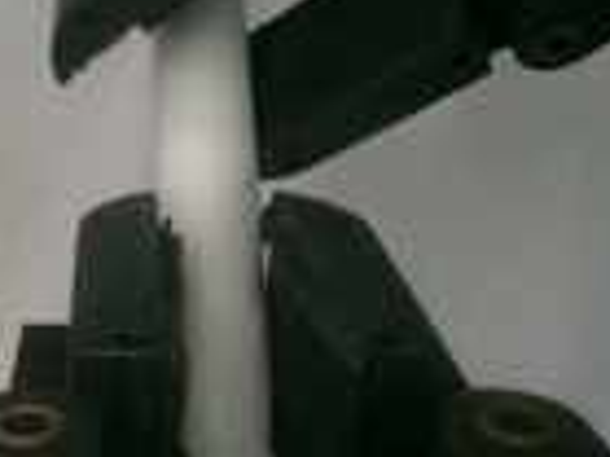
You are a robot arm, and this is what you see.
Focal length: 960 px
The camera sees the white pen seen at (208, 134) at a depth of 9.8 cm.
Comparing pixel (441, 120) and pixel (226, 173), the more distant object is pixel (441, 120).
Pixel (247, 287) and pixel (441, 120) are 11.8 cm apart.
